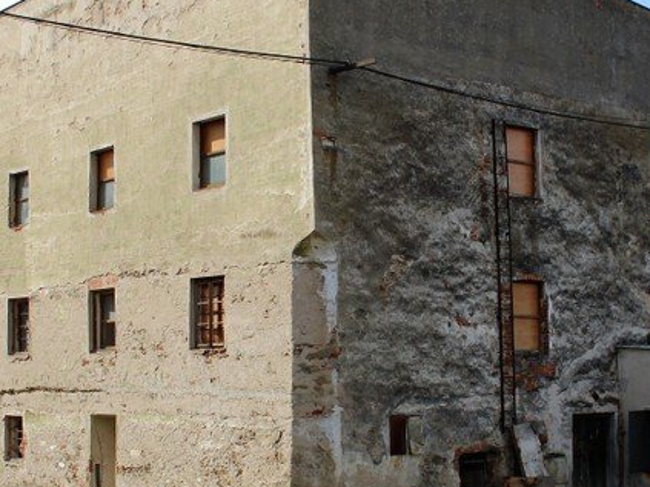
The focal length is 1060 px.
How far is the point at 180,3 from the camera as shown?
18.8m

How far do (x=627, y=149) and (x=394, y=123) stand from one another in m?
6.67

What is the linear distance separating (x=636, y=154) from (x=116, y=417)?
459 inches

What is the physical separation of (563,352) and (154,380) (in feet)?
24.6

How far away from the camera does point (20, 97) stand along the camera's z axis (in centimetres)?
2284

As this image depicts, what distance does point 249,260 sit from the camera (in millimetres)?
16893

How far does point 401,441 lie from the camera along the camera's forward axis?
16827mm

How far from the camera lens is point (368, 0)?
56.8 feet

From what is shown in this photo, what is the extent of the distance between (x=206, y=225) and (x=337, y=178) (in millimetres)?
2670

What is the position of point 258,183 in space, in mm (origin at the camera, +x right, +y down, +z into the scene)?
(-1043, -939, 16994)

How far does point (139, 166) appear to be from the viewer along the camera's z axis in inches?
763

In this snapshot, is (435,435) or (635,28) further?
(635,28)

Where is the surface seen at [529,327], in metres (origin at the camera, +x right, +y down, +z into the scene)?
(3.71, 1.53, 19.19)

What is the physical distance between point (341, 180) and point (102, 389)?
21.6ft

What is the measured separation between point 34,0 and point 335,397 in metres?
11.7

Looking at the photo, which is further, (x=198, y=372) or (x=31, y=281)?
(x=31, y=281)

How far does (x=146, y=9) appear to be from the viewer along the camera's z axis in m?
19.5

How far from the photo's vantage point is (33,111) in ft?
73.5

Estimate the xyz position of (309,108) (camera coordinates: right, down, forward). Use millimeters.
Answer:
(-228, -2032, 16290)

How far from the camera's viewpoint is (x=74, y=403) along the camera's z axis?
20.4 metres

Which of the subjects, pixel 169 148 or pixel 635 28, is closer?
pixel 169 148
